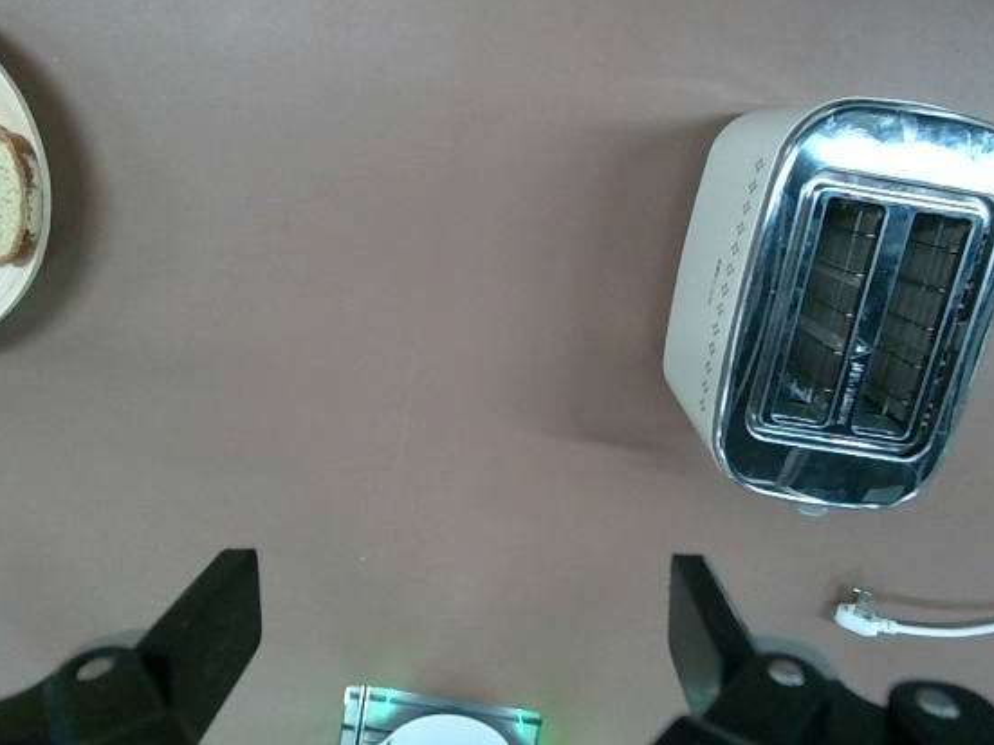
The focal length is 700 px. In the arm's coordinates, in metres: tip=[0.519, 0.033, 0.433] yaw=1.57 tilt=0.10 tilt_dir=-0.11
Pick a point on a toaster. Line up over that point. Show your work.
Toaster: pixel (848, 302)
Spot straight below the gripper: (504, 276)
Gap right in the picture: about 0.214 m
Gap up in the picture: about 0.008 m, after correcting for the viewing angle (in raw pixels, the point is below the landing spot)
Picture right, in the arm's axes = (cos(yaw), sin(yaw)) = (cos(1.57), sin(1.57)) = (0.001, 1.000)
Picture up, in the arm's axes = (-sin(yaw), cos(yaw)) = (-1.000, 0.001)
Move = gap right * picture right + gap up * picture up = 0.214 * (0.001, 1.000) + 0.008 * (-1.000, 0.001) = (-0.008, 0.214) m
Goal = tip + move = (0.519, 0.033) + (-0.008, 0.214) = (0.511, 0.247) m
Distance to move = sqrt((-0.008)^2 + 0.214^2) = 0.214 m
Lined up before the move (within 0.02 m)? 0.214 >= 0.02, so no
